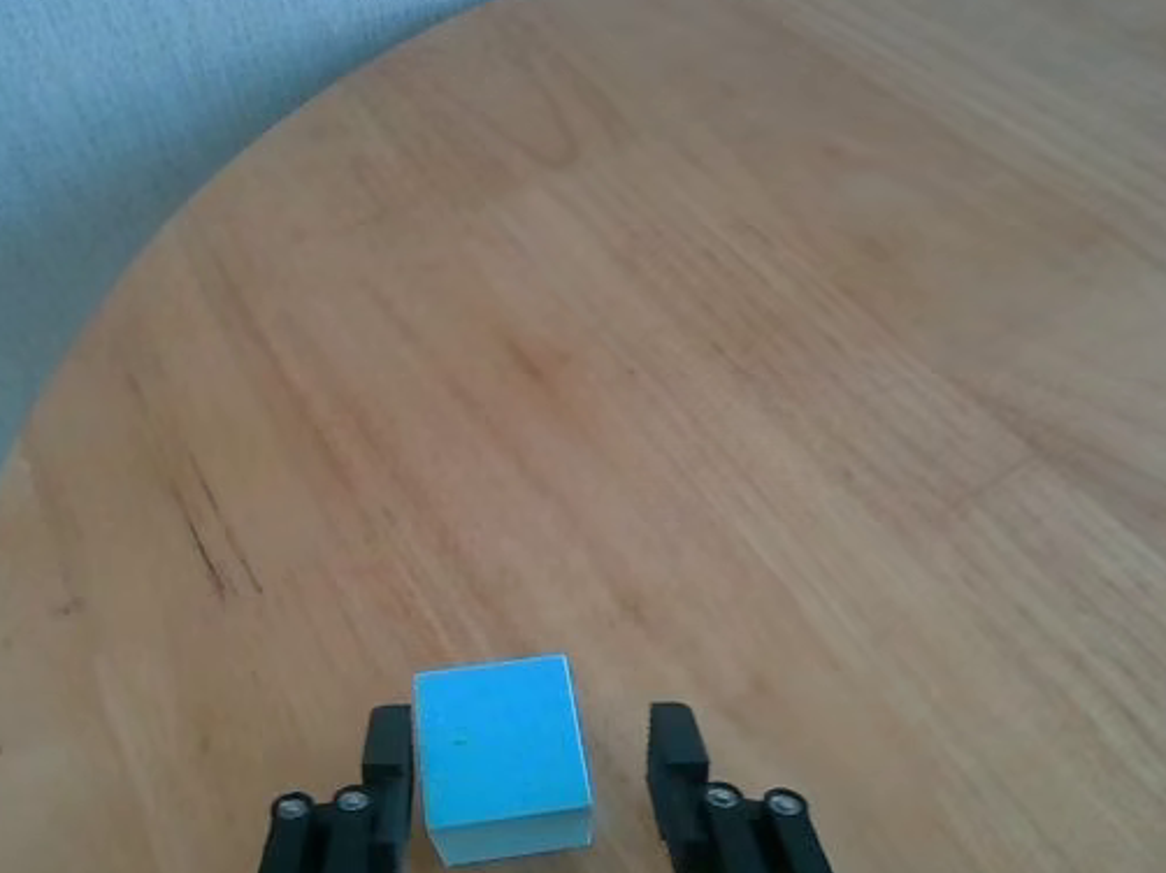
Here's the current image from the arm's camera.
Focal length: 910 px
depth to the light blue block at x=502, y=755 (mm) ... 167
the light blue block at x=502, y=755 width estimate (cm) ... 3.1
